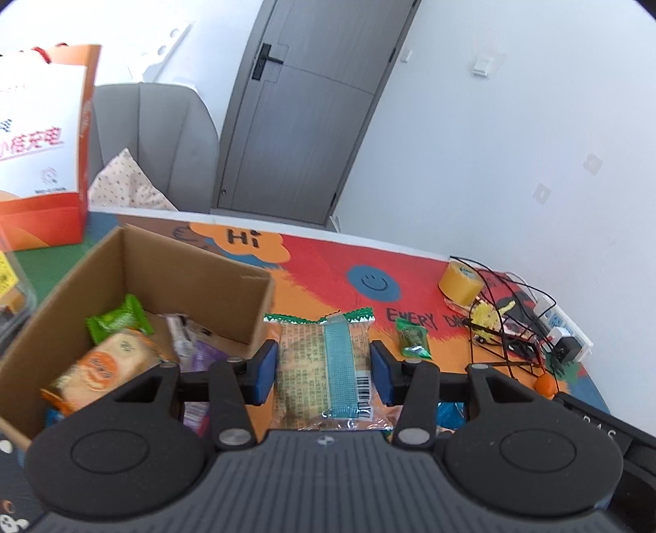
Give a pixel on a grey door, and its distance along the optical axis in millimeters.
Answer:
[303,115], 1695 millimeters

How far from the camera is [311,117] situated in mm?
1715

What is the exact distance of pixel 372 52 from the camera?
59.12 inches

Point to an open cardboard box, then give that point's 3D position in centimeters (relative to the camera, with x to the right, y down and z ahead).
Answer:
(171,262), at (-13.5, -1.1, 24.7)

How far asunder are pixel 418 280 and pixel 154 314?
0.449 meters

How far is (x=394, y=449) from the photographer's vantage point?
55 millimetres

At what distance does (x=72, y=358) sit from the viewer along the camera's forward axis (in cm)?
18.0

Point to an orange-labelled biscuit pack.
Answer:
[102, 365]

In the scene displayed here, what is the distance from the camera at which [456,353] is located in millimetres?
421

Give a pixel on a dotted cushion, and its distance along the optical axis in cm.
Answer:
(123,185), 65.7 cm

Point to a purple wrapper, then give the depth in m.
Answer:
(201, 352), 0.225 m

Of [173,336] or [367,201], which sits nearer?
[173,336]

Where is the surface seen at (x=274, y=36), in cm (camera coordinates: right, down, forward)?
(-28.1, -135.9, 132.7)

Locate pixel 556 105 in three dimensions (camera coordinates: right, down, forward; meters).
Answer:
(0.733, -0.535, 0.634)

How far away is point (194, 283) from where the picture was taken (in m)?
0.261

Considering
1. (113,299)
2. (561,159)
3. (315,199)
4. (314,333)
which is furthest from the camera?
(315,199)

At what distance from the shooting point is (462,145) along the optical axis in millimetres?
1057

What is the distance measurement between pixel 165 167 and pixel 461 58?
4.295 feet

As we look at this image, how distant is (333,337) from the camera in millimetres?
140

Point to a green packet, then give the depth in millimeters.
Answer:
(117, 319), 224 millimeters

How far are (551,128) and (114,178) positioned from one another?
127.4 cm

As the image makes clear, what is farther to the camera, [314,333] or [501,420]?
[314,333]

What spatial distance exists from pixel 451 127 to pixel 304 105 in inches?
37.25
